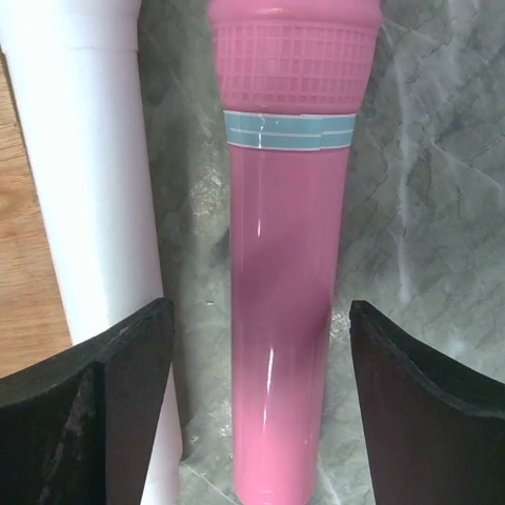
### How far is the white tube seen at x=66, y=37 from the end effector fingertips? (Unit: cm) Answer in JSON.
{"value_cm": 9.4}

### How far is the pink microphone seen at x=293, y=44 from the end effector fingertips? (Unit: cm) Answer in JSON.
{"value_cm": 8.0}

